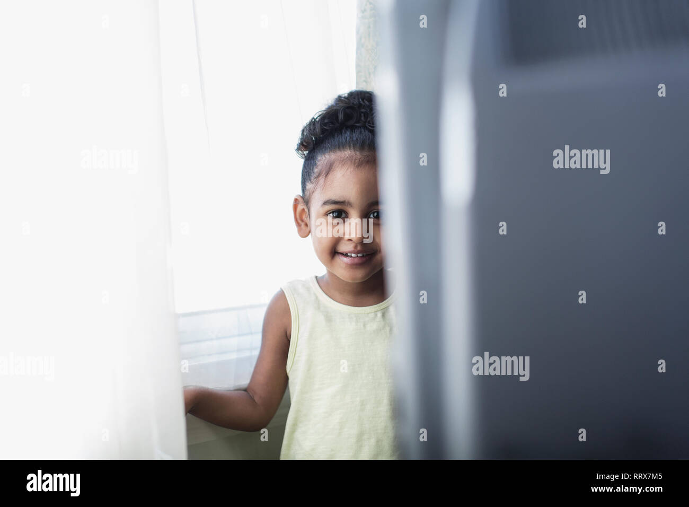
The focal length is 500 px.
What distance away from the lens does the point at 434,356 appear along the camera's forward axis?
789 mm

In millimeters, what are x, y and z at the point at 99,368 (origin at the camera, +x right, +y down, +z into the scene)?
(-326, 154, 666)

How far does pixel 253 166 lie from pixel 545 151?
0.49 meters

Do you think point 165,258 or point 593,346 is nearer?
point 165,258

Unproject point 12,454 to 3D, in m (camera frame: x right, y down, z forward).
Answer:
(-0.44, 0.26, 0.66)

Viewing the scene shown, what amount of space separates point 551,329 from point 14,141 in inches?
32.7

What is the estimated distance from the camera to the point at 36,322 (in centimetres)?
66

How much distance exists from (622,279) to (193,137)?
0.75 meters

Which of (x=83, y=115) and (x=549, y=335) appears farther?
(x=549, y=335)

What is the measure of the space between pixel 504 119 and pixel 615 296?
35 centimetres

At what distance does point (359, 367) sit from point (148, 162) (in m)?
0.51

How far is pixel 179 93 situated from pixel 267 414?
0.59 m

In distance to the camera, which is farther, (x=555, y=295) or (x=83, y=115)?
(x=555, y=295)

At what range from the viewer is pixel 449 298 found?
0.79 meters

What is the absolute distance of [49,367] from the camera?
66cm

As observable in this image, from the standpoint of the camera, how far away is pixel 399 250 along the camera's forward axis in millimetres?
782

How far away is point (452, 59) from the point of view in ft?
2.48

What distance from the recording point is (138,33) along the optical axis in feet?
2.21

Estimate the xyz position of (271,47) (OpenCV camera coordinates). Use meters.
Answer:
(-0.13, -0.37, 0.90)

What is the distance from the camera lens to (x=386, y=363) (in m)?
0.94

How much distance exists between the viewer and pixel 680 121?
0.82 metres
